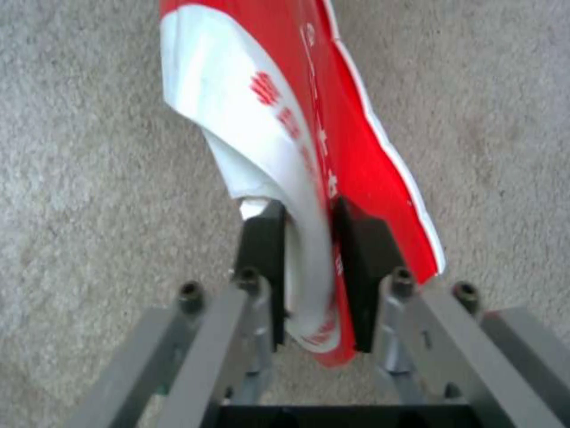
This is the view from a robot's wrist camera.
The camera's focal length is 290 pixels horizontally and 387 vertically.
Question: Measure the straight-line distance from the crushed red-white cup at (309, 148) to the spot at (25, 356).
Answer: The distance is about 161 mm.

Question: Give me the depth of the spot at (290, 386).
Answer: 164 mm.

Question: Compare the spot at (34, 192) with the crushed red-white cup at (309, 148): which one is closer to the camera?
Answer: It's the crushed red-white cup at (309, 148).

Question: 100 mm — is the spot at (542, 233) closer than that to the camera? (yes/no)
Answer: no

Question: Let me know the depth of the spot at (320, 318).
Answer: 128 mm.

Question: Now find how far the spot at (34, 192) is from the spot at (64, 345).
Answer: They're about 60 mm apart.

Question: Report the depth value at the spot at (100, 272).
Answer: Approximately 151 mm.

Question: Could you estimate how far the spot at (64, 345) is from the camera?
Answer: Somewhere near 150 mm.

